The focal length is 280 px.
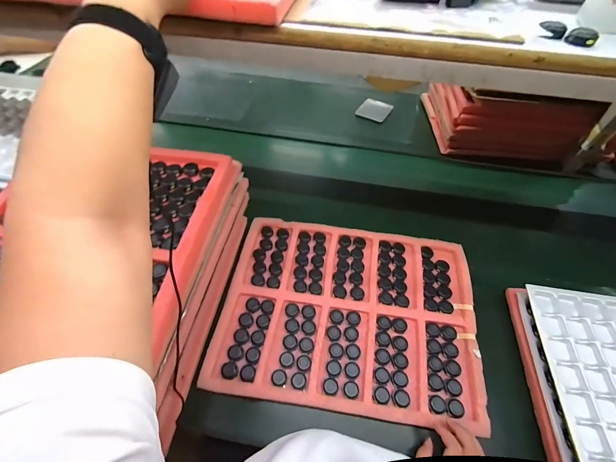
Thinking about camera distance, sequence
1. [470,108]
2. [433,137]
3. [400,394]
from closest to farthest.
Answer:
[400,394]
[470,108]
[433,137]

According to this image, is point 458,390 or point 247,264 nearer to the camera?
point 458,390

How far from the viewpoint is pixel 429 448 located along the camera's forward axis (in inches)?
17.53

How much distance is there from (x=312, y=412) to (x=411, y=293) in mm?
299

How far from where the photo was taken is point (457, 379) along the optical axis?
0.51 meters

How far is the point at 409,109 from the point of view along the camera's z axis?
3.572 feet

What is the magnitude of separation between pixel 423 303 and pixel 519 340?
189 mm

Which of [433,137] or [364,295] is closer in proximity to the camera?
[364,295]

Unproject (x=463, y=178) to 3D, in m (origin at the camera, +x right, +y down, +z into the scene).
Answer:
(0.507, -0.172, 0.925)

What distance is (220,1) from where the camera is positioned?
0.32m

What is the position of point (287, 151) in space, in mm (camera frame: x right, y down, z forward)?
(-68, -270, 970)

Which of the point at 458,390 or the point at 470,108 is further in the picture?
the point at 470,108

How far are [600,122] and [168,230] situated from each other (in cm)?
109.1

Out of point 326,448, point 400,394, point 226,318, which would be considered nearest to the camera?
point 326,448

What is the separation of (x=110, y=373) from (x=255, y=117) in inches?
49.95

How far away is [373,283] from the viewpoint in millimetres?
613

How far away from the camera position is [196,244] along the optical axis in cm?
46.8

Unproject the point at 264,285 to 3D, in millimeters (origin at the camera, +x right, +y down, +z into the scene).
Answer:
(-94, 117, 613)

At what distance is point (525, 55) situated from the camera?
0.32 metres

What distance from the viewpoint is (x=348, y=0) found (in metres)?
0.42

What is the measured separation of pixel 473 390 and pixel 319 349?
276 millimetres

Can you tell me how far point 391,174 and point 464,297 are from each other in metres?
0.51

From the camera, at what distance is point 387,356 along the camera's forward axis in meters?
0.53
